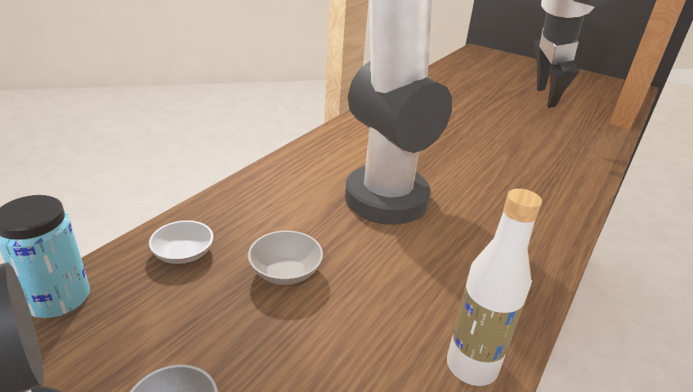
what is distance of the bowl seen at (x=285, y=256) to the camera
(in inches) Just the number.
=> 27.9
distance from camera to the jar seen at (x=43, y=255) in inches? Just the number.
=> 21.4
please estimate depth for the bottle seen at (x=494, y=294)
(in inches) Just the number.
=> 19.0
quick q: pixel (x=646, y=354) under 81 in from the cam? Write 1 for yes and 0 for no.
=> 1
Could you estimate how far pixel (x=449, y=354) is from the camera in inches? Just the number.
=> 22.4
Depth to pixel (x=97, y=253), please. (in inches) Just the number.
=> 27.4
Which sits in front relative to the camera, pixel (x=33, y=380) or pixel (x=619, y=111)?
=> pixel (x=33, y=380)
